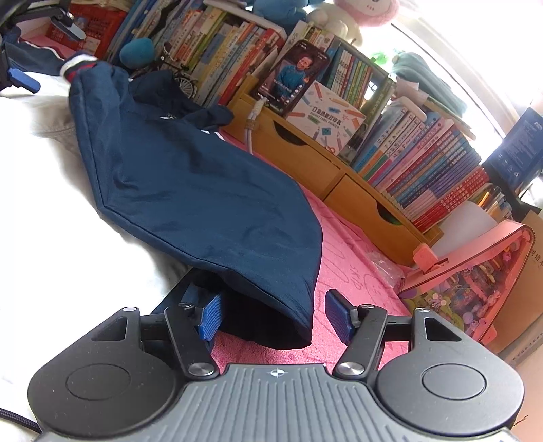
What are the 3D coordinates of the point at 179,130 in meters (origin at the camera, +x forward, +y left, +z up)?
(0.244, 0.106, 0.112)

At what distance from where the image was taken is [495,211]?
36.9 centimetres

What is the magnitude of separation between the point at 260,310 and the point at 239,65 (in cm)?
48.0

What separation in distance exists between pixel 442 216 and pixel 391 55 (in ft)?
1.243

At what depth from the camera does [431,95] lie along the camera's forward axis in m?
0.413

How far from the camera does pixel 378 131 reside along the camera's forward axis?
1.417 feet

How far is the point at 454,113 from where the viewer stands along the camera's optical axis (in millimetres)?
428

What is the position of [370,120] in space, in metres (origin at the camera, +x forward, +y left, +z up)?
(0.447, -0.184, 0.225)

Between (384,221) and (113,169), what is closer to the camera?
(113,169)

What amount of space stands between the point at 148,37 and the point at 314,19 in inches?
14.09

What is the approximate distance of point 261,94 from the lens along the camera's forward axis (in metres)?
0.437

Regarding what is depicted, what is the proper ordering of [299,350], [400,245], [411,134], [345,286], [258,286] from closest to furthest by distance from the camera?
[258,286] → [299,350] → [345,286] → [411,134] → [400,245]

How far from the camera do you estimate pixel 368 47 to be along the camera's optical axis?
0.434m

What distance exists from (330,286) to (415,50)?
2.091 feet

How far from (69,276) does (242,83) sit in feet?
1.458

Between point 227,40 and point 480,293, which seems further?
point 227,40

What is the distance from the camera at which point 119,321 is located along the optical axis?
0.075 metres

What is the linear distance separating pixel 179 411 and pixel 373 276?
374mm

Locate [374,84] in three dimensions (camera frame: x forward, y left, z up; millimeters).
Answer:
(425, -196, 304)

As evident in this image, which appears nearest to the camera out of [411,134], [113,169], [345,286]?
[113,169]

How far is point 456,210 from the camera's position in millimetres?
445

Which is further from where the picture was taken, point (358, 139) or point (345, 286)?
point (358, 139)

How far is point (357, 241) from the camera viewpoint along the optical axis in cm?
44.1
